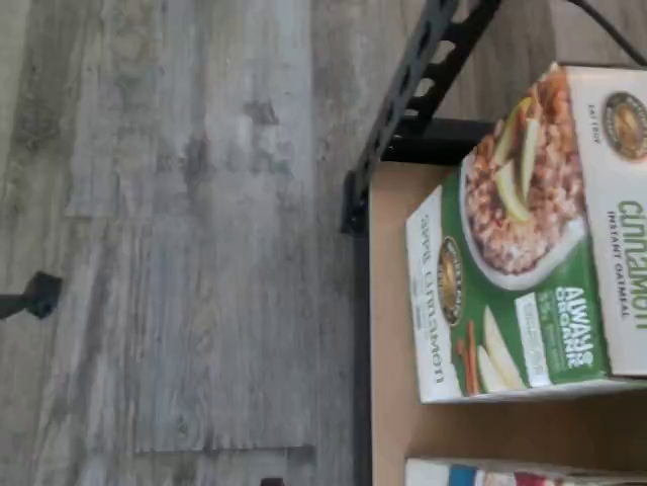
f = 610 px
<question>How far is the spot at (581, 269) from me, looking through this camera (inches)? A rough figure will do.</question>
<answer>~9 inches.</answer>
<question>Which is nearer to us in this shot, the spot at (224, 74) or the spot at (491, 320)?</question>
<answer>The spot at (491, 320).</answer>
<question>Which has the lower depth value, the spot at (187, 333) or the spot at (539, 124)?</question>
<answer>The spot at (539, 124).</answer>
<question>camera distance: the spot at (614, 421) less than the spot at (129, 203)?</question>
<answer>Yes.</answer>
